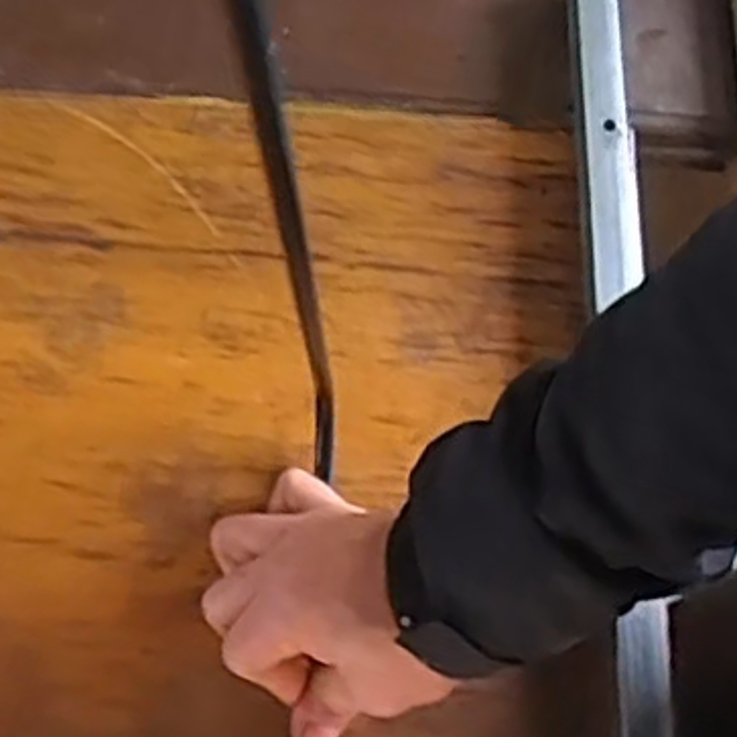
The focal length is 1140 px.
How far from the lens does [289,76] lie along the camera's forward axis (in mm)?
677

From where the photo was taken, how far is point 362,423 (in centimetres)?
63.2

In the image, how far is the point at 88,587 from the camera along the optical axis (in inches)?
23.67

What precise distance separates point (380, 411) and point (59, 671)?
0.208 metres

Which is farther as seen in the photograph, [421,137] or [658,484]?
[421,137]

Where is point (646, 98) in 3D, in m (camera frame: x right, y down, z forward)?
(0.172, -0.167, 0.696)

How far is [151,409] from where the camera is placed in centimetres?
62.6

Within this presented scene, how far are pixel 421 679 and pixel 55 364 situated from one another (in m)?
0.258

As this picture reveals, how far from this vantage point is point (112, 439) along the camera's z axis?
62.0 centimetres

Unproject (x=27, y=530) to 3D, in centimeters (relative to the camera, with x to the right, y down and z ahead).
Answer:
(-17.8, 8.3, 60.8)

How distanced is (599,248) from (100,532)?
1.037 feet

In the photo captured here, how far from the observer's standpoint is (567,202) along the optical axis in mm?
674

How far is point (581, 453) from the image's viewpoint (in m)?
0.446

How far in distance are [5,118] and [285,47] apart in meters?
0.174

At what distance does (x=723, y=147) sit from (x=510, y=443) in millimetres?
336

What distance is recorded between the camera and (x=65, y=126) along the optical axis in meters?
0.667

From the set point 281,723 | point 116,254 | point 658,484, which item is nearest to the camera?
point 658,484

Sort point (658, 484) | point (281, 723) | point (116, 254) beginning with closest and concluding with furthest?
point (658, 484) → point (281, 723) → point (116, 254)

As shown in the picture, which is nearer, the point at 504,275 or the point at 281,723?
the point at 281,723

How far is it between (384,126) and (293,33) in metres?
0.082

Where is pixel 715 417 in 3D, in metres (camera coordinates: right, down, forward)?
(0.119, 0.016, 0.402)

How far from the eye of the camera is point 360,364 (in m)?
0.642
